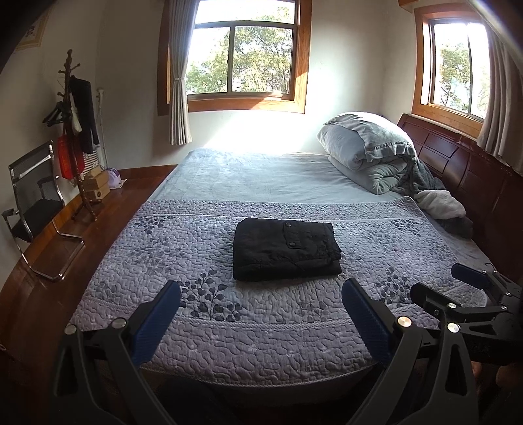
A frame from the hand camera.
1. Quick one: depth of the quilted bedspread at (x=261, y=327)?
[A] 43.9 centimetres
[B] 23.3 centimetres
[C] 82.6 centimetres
A
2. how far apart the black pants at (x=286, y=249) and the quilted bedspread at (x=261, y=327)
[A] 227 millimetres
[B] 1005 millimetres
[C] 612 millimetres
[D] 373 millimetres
A
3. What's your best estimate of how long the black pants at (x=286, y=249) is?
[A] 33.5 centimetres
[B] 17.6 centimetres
A
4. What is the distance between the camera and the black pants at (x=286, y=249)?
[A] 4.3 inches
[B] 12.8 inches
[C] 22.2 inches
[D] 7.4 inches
C
